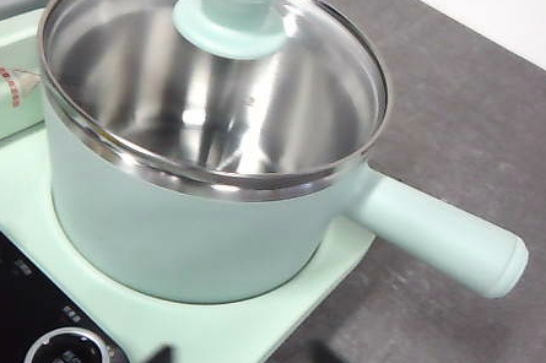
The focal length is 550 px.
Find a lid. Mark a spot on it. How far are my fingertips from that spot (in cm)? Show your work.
Where the fingertips would meet: at (244, 361), depth ≈ 12.3 cm
Lid: at (163, 95), depth ≈ 26.5 cm
Ahead = object depth - fingertip depth = 26.5 - 12.3 = 14.2 cm
Right of the fingertips ≈ -3.8 cm
Down from the fingertips ≈ -9.4 cm
Straight-line distance = sqrt(ahead^2 + right^2 + down^2) = sqrt(14.2^2 + (-3.8)^2 + (-9.4)^2) = 17.4 cm
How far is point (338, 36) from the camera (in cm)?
27.5
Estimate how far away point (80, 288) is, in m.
0.265
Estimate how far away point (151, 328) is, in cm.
25.9
